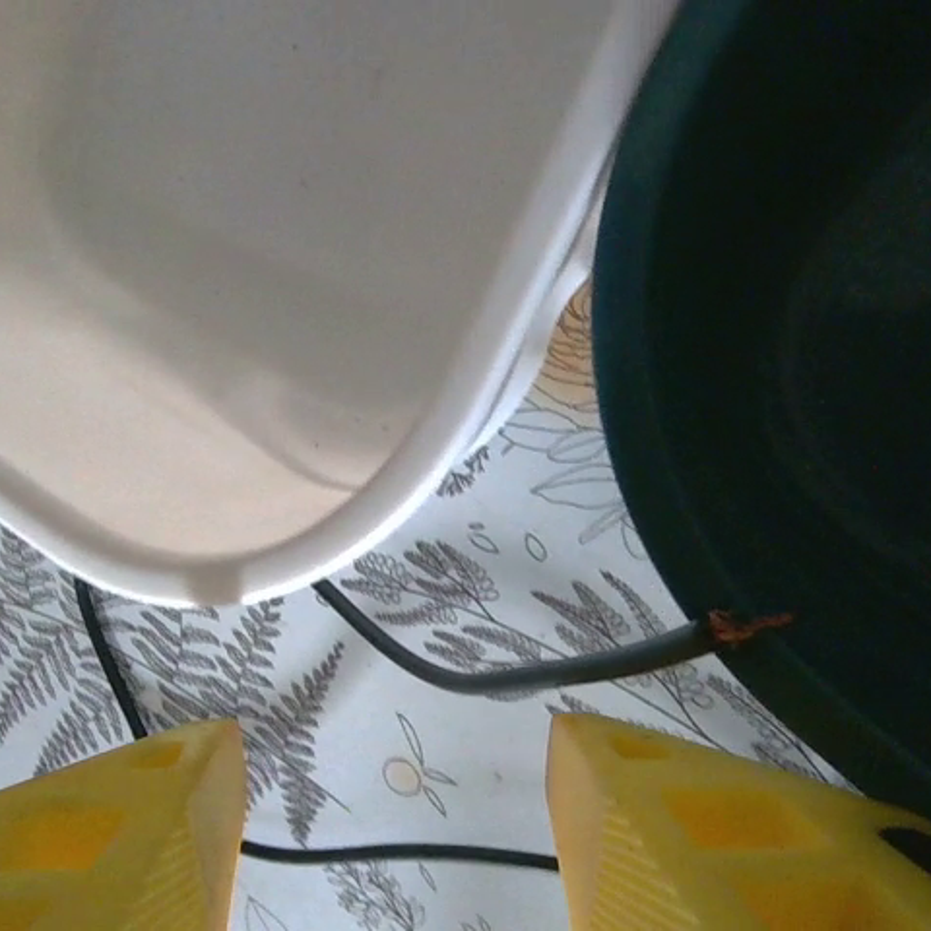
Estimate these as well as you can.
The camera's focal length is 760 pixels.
### Should the end effector go left or right so it's aligned with the white tray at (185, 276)?
left

### How far must you still advance to be level with the white tray, in centimeters? Number only.
10.5

### In the end effector frame, what up/down move lines me up with the white tray, in centimeters? Number only. Positive means up.
3.8

